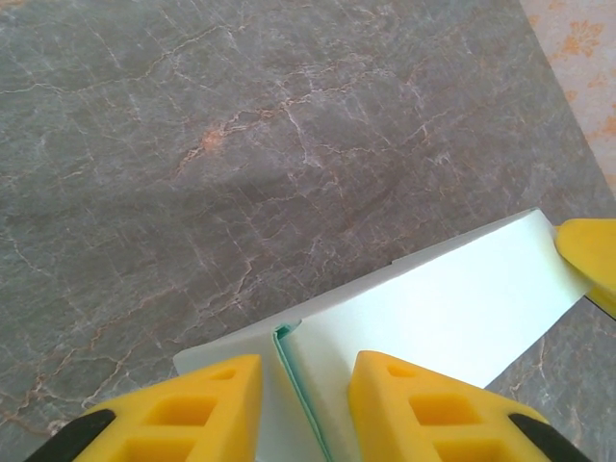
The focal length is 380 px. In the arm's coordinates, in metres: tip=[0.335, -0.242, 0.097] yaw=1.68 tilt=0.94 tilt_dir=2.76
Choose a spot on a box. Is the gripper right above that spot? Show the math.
Box: at (452, 308)
Spot straight below the gripper: (308, 372)
Gap right in the picture ≈ 0.051 m
Gap up in the picture ≈ 0.019 m
Picture right, in the arm's axes = (cos(yaw), sin(yaw)) = (cos(1.68), sin(1.68)) = (-0.109, 0.994)
Picture up, in the arm's axes = (-sin(yaw), cos(yaw)) = (-0.994, -0.109)
Move = gap right × picture right + gap up × picture up = 0.051 × (-0.109, 0.994) + 0.019 × (-0.994, -0.109) = (-0.024, 0.049) m
Goal = tip + move = (0.335, -0.242) + (-0.024, 0.049) = (0.311, -0.193) m
Distance to move = √((-0.024)² + 0.049²) = 0.055 m
Lined up (within 0.02 m)? 0.055 ≥ 0.02, so no
